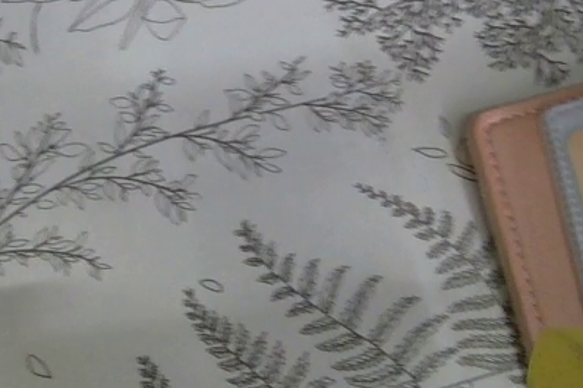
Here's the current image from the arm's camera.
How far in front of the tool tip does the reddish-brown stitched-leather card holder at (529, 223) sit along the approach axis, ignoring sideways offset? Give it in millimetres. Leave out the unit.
41
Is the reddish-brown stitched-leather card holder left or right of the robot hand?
right
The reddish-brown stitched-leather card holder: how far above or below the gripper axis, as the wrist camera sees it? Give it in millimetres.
1 up
